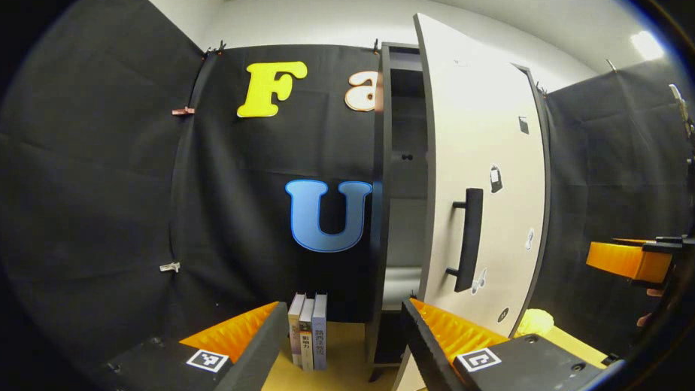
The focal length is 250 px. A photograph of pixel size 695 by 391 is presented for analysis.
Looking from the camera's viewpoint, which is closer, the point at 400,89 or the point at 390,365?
the point at 390,365

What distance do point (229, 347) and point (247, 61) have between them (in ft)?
3.804

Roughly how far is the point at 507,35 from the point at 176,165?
1.924 meters

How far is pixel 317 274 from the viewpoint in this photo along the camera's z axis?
2.816ft

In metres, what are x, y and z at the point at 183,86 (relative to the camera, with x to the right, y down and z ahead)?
(-0.693, -0.520, 0.738)

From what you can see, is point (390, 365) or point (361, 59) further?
point (361, 59)

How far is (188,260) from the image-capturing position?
31.77 inches

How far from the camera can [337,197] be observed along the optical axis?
34.06 inches

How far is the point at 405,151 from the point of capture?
0.729 metres

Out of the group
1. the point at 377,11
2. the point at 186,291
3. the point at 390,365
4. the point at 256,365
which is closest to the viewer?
the point at 256,365

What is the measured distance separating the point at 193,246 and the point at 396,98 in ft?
3.285

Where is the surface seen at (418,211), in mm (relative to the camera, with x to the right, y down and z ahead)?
(222, 58, 727)

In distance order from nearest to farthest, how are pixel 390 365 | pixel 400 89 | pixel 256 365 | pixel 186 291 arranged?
1. pixel 256 365
2. pixel 390 365
3. pixel 400 89
4. pixel 186 291

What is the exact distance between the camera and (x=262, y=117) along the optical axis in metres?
0.860

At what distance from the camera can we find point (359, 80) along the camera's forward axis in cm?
89.9

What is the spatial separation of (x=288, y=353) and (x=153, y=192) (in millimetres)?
775

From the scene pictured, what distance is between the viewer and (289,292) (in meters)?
0.854

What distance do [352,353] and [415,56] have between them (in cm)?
96.5

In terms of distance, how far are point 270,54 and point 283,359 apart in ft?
4.388

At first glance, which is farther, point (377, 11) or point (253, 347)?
point (377, 11)

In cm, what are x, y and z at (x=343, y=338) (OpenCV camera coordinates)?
(-1.2, 57.3, 70.8)

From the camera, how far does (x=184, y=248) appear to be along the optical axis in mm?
800

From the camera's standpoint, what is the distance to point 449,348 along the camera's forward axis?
0.262 feet
